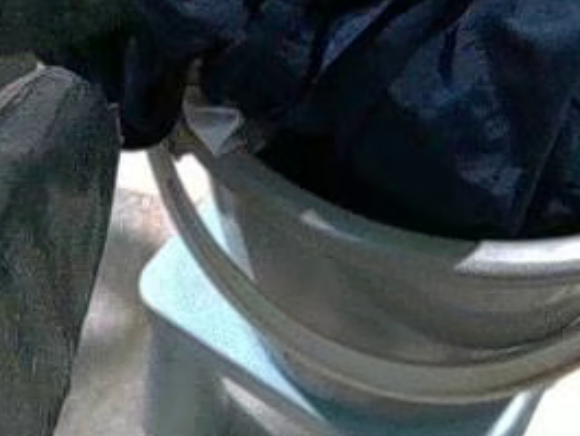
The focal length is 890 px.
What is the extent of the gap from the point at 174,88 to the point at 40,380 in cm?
28.5

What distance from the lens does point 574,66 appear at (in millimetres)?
311

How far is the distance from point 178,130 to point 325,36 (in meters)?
0.089

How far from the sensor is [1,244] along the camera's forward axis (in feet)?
0.233

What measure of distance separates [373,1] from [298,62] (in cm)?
3.6

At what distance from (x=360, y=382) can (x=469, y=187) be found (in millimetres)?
179

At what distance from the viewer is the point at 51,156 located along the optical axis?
0.081m

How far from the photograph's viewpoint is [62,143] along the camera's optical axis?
0.085 metres

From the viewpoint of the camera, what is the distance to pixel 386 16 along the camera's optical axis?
31.2 centimetres

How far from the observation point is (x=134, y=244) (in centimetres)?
106.1

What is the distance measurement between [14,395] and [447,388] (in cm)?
42.9

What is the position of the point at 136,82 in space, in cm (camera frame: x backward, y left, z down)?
(-34.9, 6.1, -5.4)

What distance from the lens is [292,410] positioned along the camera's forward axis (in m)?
0.683

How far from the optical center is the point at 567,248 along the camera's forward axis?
349mm

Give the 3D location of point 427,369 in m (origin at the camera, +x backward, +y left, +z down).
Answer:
(-0.475, -0.072, 0.078)

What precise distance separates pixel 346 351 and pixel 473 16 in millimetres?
212

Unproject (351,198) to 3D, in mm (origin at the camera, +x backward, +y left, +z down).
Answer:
(-362, -25, -9)

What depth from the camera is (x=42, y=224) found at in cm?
7.9
